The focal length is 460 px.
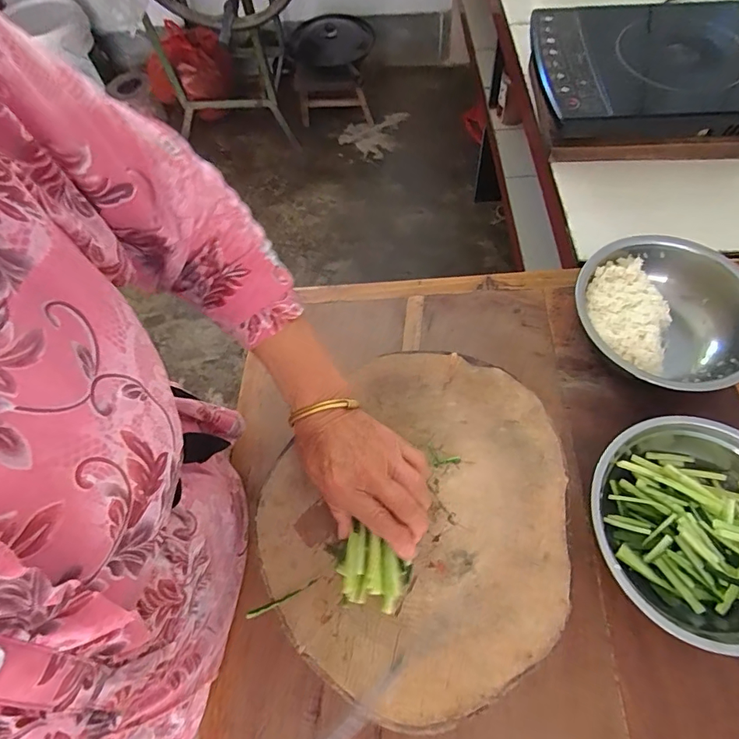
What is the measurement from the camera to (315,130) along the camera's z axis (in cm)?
181.5

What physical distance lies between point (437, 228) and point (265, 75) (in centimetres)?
84.4

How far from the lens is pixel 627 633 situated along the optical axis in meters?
0.41

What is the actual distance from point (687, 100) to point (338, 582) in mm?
781

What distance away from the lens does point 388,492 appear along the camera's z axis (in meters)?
0.36

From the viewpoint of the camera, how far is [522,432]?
0.41 m

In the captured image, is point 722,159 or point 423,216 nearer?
point 722,159

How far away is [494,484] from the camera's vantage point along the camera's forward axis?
39.7 centimetres

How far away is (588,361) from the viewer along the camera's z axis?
533mm

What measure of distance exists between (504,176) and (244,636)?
118.5 centimetres

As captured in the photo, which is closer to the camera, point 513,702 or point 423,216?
point 513,702

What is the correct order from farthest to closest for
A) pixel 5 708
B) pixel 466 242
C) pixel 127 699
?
pixel 466 242
pixel 127 699
pixel 5 708

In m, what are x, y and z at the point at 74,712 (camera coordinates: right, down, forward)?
(-0.135, 0.158, 0.224)

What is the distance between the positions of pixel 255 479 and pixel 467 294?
350mm

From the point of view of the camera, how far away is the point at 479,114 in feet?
5.61

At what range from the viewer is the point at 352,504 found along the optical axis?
0.36 metres

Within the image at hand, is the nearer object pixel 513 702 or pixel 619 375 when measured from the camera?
pixel 513 702

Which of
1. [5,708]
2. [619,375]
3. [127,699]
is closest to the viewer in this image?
[5,708]

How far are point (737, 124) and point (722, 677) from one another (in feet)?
2.22

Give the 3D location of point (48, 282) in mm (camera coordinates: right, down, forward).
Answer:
(-144, -40, 219)

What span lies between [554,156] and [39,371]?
2.308ft

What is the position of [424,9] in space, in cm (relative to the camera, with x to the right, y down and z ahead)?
(22.7, -145.6, 182.6)

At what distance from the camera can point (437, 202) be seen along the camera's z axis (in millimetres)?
1617
